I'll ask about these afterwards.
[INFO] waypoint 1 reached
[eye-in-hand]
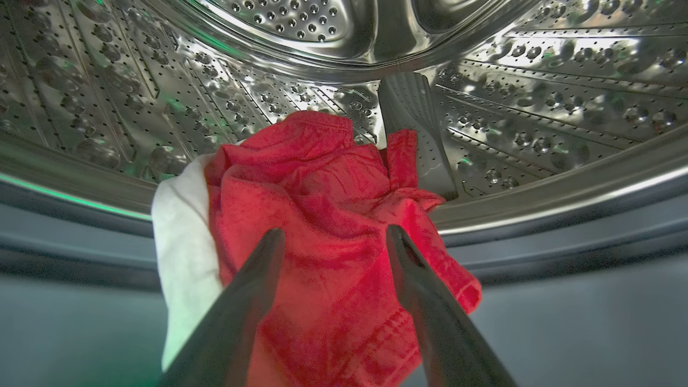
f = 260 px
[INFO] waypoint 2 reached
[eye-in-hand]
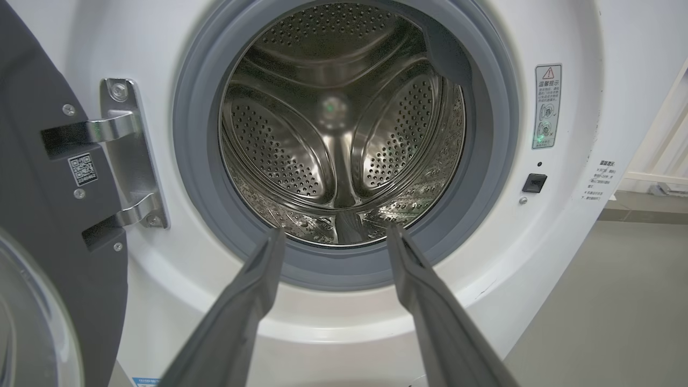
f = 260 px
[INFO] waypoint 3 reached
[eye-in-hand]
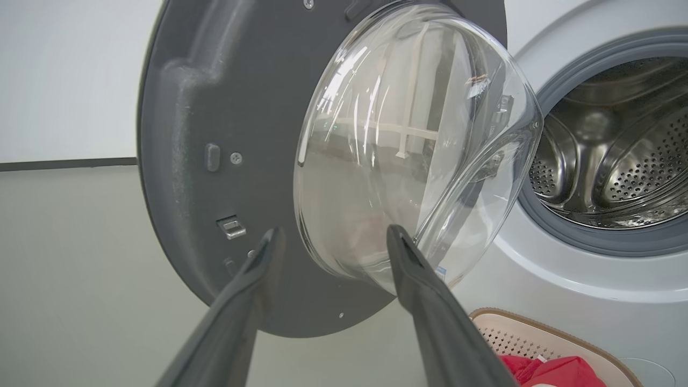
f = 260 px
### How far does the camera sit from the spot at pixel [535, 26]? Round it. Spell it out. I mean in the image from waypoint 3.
Fourteen inches.

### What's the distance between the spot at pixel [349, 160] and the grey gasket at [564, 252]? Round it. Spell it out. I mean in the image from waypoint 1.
Six inches.

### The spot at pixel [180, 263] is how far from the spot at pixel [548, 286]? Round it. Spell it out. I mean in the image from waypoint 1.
Seven inches.

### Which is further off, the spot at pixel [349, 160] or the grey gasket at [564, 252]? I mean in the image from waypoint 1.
The spot at pixel [349, 160].

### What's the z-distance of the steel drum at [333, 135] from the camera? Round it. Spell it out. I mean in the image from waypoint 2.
Twenty-three inches.

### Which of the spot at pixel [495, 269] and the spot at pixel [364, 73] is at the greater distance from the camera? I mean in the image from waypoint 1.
The spot at pixel [364, 73].

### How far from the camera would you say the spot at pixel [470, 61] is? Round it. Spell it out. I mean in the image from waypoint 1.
Twelve inches.

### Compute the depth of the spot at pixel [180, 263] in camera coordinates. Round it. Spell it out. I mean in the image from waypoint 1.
Four inches.

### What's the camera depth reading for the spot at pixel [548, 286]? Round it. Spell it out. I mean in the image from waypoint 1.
Five inches.

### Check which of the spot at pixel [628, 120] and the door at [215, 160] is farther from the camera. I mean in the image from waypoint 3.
The spot at pixel [628, 120].

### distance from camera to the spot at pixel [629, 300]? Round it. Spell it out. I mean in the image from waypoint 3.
Sixteen inches.

